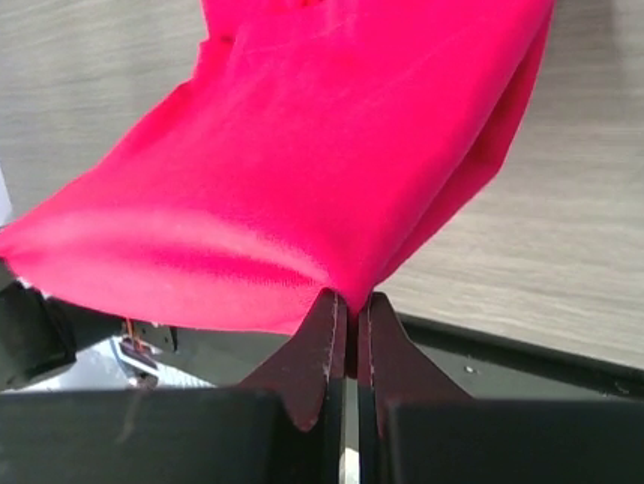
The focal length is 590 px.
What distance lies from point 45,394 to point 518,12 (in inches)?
8.89

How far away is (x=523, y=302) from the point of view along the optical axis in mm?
306

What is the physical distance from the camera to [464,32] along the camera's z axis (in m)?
0.227

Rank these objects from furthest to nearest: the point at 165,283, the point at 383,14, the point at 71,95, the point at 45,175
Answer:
the point at 45,175 > the point at 71,95 > the point at 383,14 > the point at 165,283

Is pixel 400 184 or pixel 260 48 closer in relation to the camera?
pixel 400 184

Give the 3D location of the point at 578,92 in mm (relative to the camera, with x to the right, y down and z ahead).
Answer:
(113, -66, 247)

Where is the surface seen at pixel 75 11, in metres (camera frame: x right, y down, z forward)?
(-0.206, -0.194, 0.501)

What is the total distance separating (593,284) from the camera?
0.903 feet

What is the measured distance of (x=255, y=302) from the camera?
0.171 m

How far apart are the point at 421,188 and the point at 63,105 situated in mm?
506

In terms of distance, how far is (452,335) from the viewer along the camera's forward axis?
0.348 m

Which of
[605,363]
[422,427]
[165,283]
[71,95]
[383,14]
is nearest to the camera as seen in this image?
[422,427]

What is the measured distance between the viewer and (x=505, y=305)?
314 millimetres

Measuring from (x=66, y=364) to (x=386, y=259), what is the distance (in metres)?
0.489

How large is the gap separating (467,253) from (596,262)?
0.070m

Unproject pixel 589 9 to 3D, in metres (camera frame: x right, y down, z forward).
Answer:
(0.111, -0.097, 0.232)

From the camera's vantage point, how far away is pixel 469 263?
321 millimetres

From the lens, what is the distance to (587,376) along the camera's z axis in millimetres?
293

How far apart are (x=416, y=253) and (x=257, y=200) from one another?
18.5cm

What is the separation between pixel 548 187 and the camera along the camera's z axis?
0.273 meters

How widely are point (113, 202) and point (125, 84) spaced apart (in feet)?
0.979

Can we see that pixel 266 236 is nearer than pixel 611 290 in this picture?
Yes
